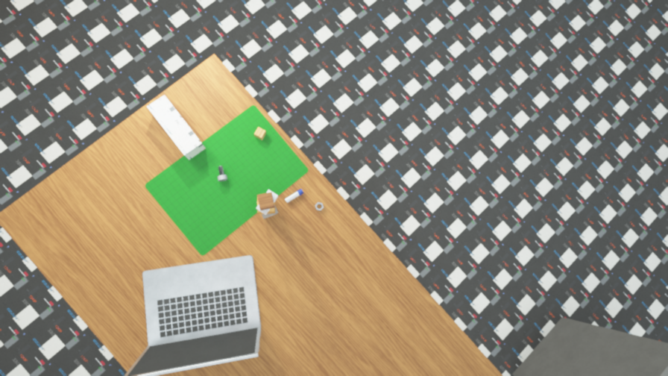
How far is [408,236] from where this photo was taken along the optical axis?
2.33 meters

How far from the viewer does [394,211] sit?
2.35m

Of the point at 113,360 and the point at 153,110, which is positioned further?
the point at 113,360

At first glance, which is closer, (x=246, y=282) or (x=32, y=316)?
(x=246, y=282)

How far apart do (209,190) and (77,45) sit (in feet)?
5.35

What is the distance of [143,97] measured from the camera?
226.3cm

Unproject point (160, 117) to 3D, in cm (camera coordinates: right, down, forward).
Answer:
(-54.5, -22.2, 125.4)

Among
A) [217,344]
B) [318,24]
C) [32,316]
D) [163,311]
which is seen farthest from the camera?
[318,24]

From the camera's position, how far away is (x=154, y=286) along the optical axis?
4.042 feet

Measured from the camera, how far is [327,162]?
2341mm

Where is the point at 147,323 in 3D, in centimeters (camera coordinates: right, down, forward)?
(-56.6, 41.2, 121.4)

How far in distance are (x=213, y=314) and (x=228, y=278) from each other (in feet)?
0.38

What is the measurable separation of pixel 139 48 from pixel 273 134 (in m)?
1.45

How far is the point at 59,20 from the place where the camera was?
2.27 m

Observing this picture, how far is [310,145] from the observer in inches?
92.24

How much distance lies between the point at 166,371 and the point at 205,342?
16.8 centimetres

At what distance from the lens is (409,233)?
92.09 inches
